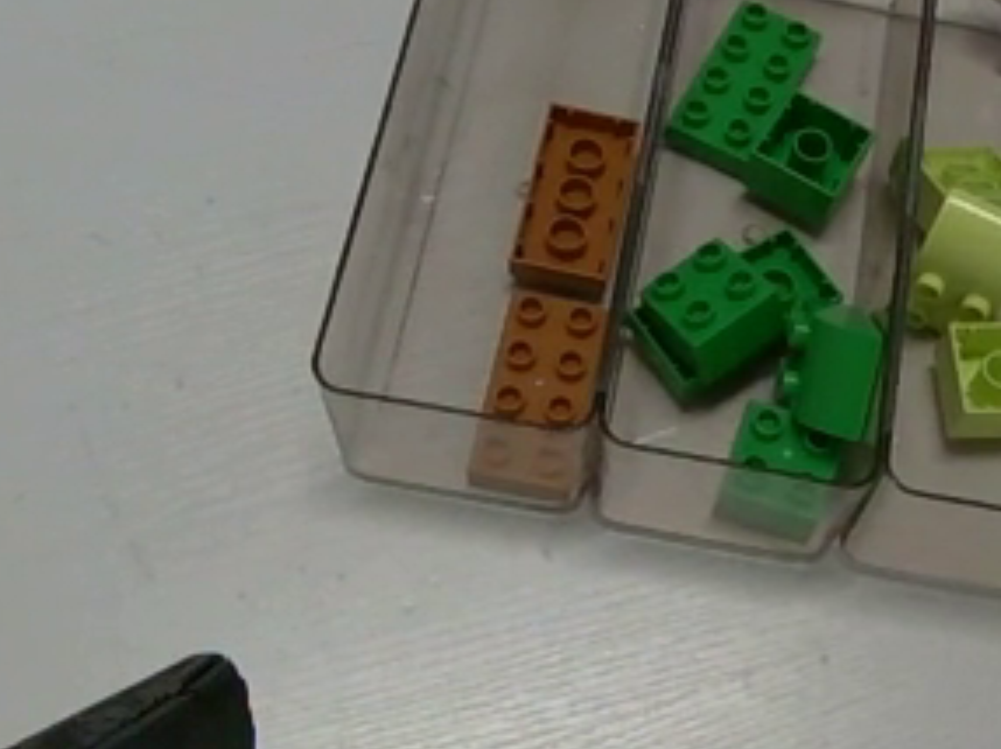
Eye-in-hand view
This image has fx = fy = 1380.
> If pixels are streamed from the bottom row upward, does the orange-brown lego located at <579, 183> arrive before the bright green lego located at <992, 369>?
no
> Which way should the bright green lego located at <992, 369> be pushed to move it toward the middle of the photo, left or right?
left
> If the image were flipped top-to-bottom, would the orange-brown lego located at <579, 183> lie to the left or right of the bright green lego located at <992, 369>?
left
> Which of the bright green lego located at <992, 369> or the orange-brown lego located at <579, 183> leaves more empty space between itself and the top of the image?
the bright green lego
